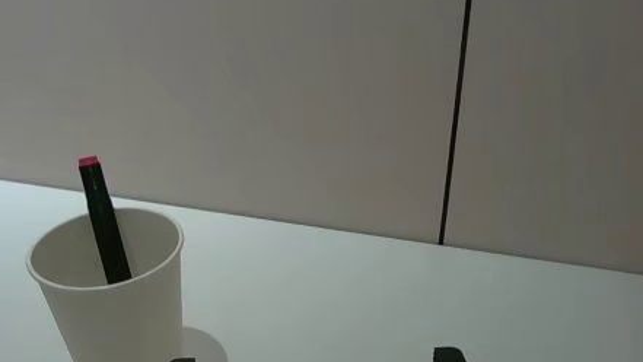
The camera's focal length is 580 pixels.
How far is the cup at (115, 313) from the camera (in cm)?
33.2
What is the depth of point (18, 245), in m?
0.543
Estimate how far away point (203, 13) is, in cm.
48.9
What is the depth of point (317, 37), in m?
0.470
